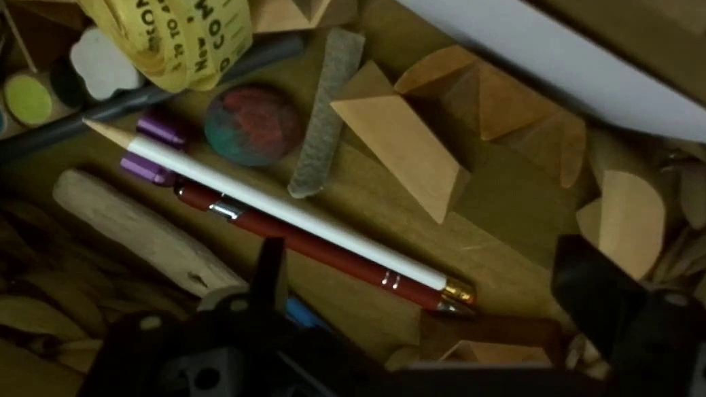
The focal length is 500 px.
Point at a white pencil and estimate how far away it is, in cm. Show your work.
Location: (140, 145)
Endpoints: (85, 119), (475, 298)
Span in the image = √((475 - 85)² + (298 - 119)²) = 429 px
Physical span ≈ 17.8 cm
Distance from the camera = focal length × physical span / span in the image = 500 × 17.8 / 429 = 20.7 cm
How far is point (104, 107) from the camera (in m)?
0.193
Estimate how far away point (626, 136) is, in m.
0.188
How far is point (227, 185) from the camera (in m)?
0.203
